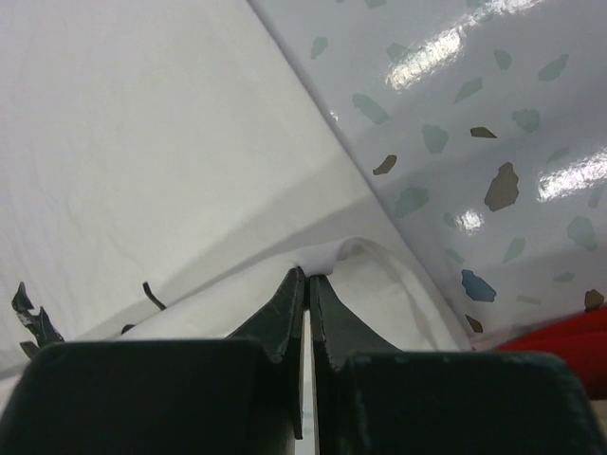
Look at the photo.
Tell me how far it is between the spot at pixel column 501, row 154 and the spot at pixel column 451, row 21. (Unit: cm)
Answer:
Around 5.8 cm.
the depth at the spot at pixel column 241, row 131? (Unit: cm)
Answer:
Around 20.7 cm.
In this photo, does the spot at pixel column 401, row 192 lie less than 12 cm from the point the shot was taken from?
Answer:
No.
